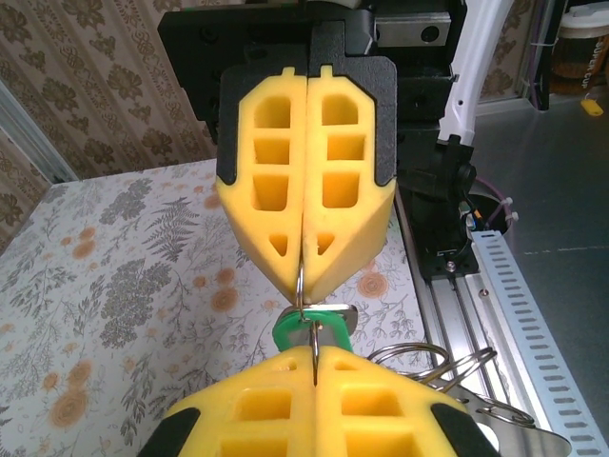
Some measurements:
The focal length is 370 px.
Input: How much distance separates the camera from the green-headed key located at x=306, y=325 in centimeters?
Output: 10.2
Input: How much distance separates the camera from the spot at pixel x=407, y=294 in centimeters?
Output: 46.8
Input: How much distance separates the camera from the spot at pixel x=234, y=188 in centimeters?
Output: 10.4
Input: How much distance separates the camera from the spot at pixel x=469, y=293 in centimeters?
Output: 45.5
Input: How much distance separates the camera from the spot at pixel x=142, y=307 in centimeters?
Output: 52.9
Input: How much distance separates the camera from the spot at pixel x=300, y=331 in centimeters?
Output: 10.3
